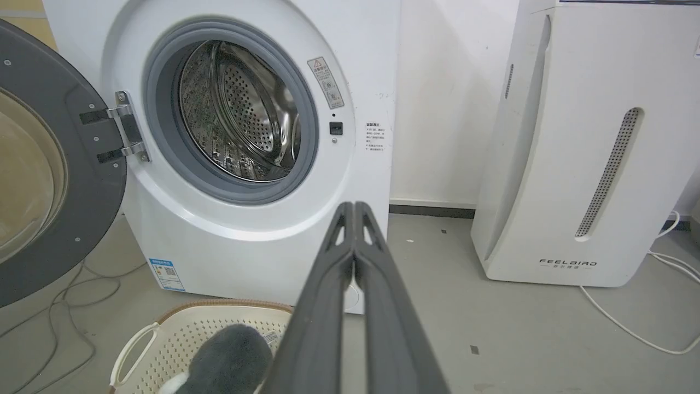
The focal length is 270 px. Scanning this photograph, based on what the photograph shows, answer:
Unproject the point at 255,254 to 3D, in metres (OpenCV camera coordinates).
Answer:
(-0.214, 0.135, 0.604)

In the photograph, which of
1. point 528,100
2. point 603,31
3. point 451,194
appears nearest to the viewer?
point 603,31

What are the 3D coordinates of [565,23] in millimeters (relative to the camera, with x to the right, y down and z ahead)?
(373, -298, 450)

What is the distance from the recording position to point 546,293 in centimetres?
72.7

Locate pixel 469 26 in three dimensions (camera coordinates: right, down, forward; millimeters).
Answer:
(343, -488, 766)

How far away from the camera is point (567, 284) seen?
2.381 feet

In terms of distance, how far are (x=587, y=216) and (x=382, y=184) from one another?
514 mm

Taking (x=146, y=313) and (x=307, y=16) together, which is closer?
(x=307, y=16)

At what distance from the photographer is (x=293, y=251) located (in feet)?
1.91

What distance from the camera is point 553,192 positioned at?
1.944 feet

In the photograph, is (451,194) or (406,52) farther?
(451,194)

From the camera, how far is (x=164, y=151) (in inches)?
20.87

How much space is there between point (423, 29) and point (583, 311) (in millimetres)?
884

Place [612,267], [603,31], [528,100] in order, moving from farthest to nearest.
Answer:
[612,267]
[528,100]
[603,31]

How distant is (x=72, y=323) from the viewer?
2.175 ft

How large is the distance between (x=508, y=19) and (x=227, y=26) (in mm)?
763

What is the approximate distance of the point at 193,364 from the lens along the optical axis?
46.7cm

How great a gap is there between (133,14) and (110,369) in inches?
28.21

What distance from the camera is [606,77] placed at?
18.51 inches

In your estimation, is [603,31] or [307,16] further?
[603,31]

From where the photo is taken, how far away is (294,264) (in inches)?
23.64

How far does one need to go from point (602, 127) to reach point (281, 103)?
0.79 m

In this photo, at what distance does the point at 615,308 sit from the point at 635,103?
1.728ft
